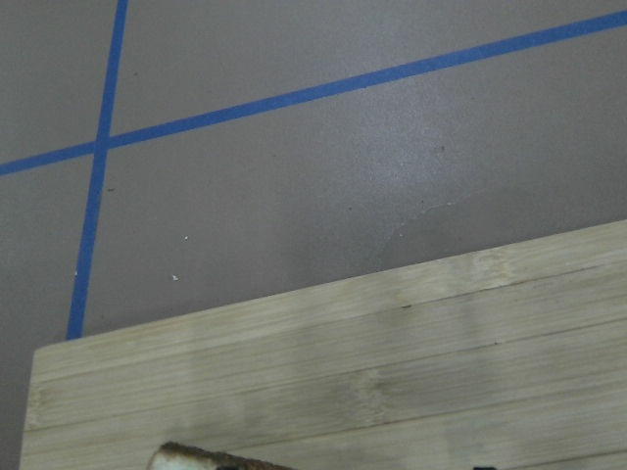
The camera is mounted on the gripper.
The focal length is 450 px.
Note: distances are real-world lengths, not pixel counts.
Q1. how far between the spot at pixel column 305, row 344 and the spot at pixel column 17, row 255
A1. ~20.9 centimetres

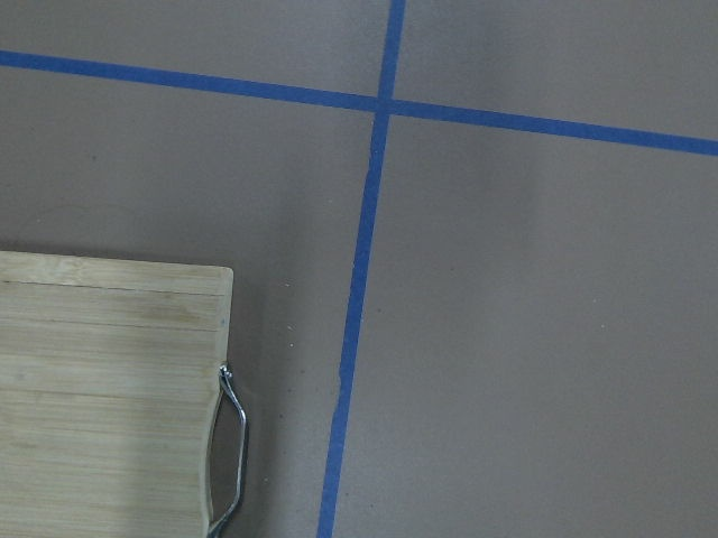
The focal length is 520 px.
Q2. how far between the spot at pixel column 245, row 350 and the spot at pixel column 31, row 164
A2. ~19.1 centimetres

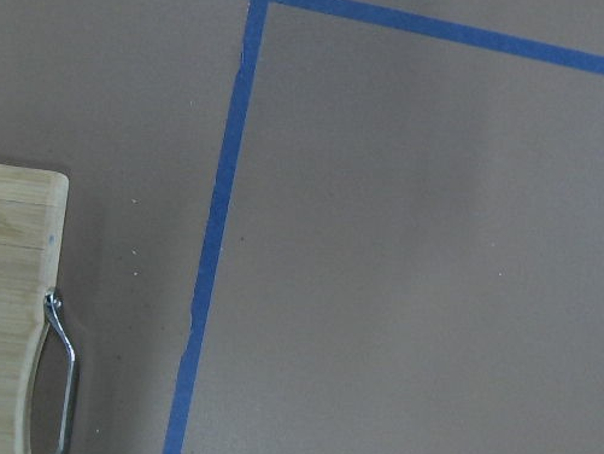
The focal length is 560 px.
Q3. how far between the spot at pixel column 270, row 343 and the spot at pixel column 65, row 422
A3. ~12.3 centimetres

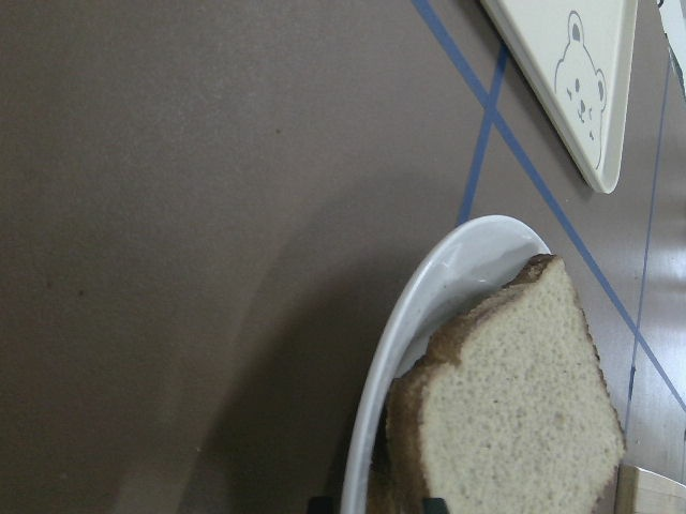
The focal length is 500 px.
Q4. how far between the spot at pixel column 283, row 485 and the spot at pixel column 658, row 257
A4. ~61.4 centimetres

